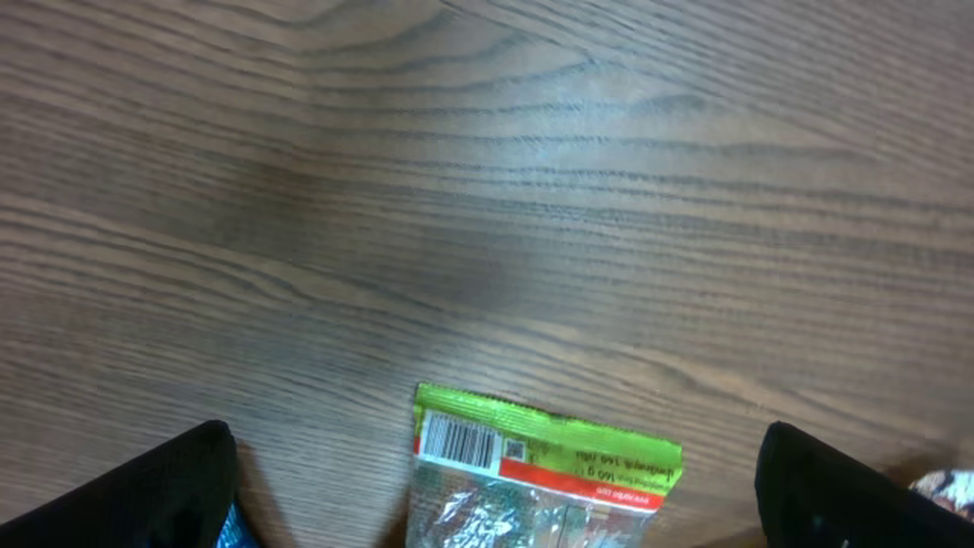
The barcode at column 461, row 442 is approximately 1.8 cm in width.
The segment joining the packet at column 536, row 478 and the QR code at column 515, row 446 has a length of 1.7 cm.
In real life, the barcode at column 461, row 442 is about 3.3 cm long.
